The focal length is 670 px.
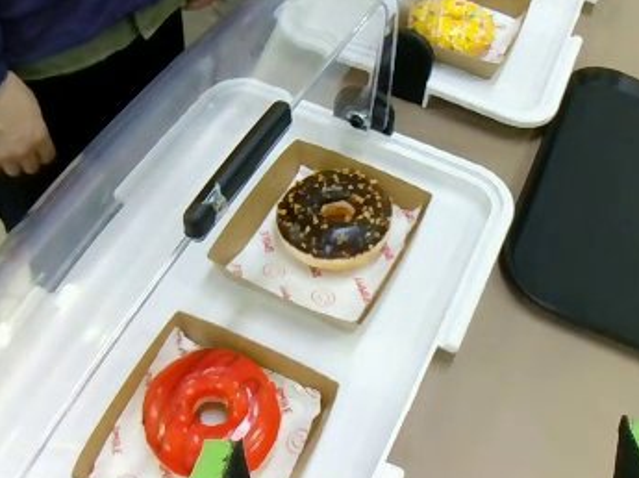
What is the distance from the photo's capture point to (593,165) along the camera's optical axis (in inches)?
24.26

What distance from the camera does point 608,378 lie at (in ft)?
1.590

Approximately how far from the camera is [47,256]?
1.681ft

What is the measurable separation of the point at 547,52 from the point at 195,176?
0.410 m

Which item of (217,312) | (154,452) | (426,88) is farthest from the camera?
(426,88)

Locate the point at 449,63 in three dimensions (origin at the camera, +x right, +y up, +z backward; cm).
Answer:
(13.4, 18.6, -67.9)

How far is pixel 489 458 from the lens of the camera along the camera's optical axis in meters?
0.446

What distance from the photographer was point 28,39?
0.568 m

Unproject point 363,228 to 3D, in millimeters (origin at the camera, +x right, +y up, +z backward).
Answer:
(35, 8, -532)

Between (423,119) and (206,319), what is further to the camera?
(423,119)

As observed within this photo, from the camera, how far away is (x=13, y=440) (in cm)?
43.8

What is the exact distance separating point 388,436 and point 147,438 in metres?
0.164

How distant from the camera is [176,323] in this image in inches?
18.80

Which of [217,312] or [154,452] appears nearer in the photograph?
[154,452]

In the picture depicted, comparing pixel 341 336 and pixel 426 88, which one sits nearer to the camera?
pixel 341 336

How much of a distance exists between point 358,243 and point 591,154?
0.901 ft

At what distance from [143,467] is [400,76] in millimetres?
432

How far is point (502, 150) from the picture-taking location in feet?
2.055

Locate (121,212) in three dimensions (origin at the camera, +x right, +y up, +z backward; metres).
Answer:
(-0.170, 0.024, -0.555)

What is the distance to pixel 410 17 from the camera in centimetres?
69.2

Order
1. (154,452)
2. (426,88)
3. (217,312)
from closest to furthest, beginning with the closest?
(154,452) → (217,312) → (426,88)

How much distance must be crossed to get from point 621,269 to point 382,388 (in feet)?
0.803

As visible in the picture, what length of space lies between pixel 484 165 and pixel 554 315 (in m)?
0.168
